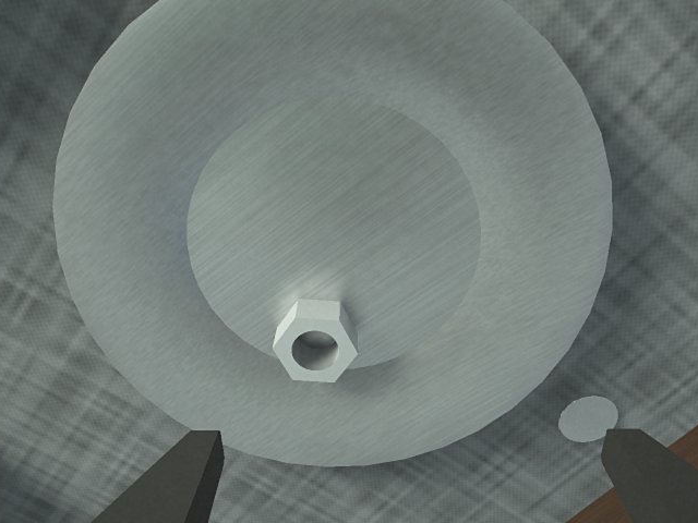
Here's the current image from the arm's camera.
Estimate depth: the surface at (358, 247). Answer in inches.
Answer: Around 7.0 inches.
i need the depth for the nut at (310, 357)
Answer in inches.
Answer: Around 7.5 inches.
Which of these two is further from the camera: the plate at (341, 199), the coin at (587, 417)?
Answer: The coin.
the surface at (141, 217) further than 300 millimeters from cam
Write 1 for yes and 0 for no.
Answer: 0
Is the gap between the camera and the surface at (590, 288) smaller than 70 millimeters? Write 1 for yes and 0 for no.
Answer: 0
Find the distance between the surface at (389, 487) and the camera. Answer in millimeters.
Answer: Around 231 millimeters.
